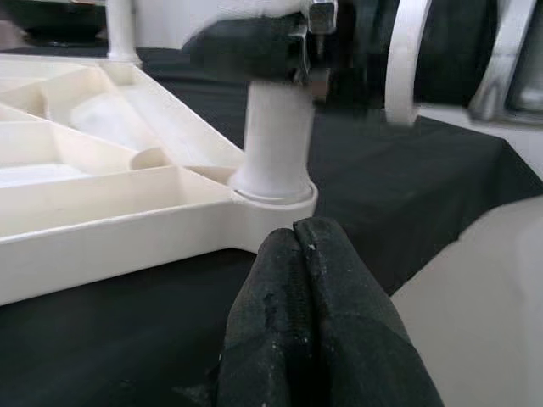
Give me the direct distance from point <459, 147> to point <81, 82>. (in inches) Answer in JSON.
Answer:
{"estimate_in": 19.8}
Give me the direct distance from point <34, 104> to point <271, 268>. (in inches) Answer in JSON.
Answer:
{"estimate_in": 14.6}
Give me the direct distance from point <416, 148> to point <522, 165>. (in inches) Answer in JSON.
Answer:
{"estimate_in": 7.9}
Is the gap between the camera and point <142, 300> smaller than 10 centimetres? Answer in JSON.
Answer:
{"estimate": false}
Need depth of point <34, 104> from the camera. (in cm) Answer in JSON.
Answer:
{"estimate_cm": 33.6}
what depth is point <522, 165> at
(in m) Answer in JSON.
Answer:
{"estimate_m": 0.524}
